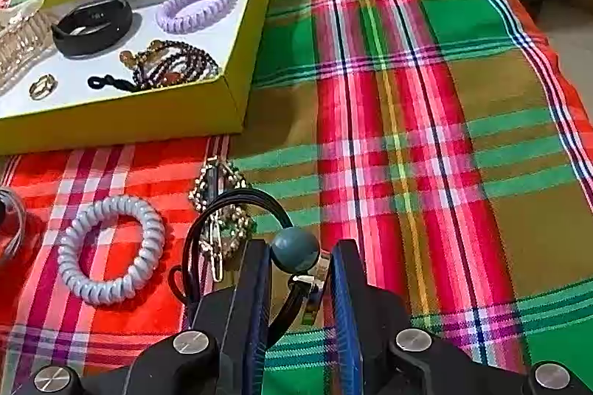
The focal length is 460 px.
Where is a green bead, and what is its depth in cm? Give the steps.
Location: (293, 246)
Opposite edges: (272, 239), (315, 260)
Apparent size = sqrt((315 - 272)**2 + (260 - 239)**2) = 48 px
Physical size ~ 1.3 cm
Distance from the camera = focal length * physical size / apparent size = 460 * 1.3 / 48 = 12.5 cm
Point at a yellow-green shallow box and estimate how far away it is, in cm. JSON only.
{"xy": [80, 116], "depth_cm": 20.8}
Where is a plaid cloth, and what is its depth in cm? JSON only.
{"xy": [416, 120], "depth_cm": 19.9}
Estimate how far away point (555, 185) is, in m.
0.163
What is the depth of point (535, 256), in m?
0.145
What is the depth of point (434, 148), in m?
0.188
